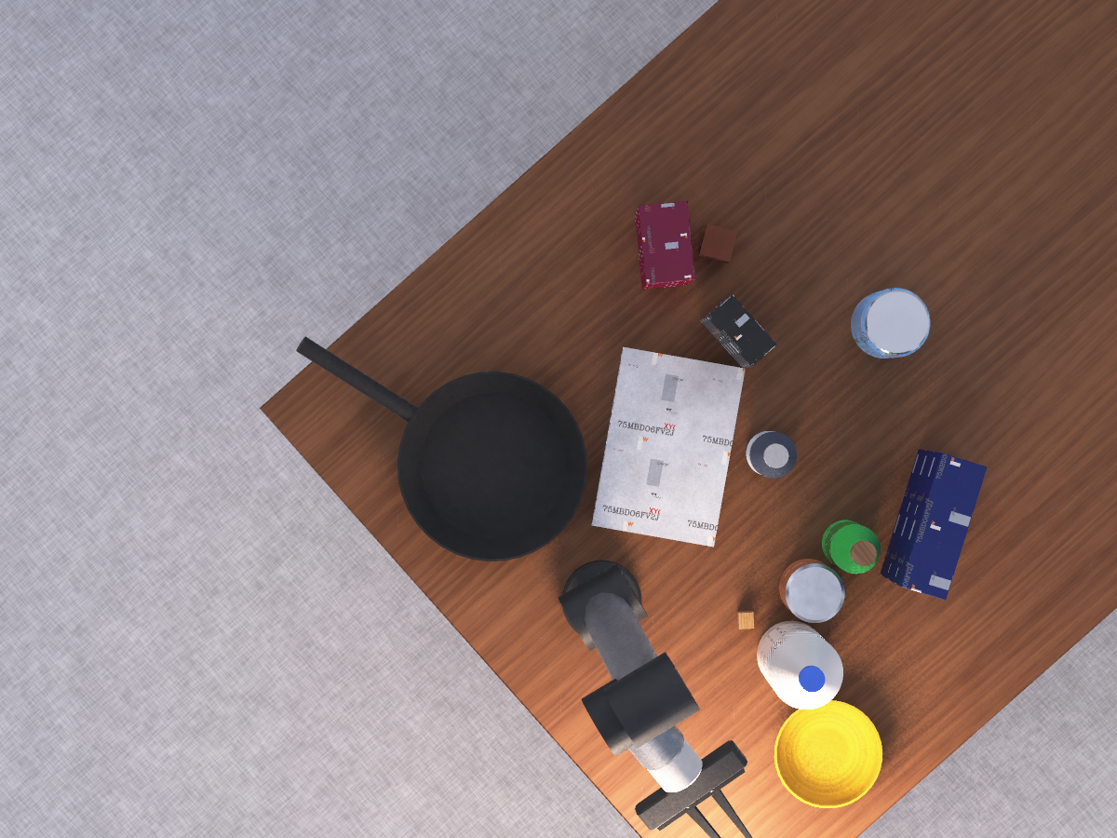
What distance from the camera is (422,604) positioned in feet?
14.40

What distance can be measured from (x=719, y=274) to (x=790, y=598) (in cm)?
42.8

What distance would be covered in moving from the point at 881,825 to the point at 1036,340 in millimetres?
984

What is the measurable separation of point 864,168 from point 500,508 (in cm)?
63.5

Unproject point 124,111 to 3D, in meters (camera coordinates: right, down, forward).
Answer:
(-0.651, -0.462, 4.381)

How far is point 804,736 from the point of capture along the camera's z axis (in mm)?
3725

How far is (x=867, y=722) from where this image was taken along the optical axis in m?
3.69

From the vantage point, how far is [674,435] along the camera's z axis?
370.3cm

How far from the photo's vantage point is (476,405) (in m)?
3.72

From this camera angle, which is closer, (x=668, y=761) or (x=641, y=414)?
(x=668, y=761)

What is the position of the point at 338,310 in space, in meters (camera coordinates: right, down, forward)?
(-0.331, -0.163, 4.384)

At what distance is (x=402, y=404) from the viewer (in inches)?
144.81

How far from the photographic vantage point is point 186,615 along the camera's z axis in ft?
14.40

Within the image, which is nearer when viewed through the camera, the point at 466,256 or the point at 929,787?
the point at 466,256

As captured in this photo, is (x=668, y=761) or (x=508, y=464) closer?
(x=668, y=761)

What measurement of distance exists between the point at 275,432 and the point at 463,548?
2.532 feet

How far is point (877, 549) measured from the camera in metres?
3.57

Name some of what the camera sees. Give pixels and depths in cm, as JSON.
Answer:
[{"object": "box", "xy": [665, 245], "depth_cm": 354.6}, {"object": "book", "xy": [668, 447], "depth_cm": 370.4}]
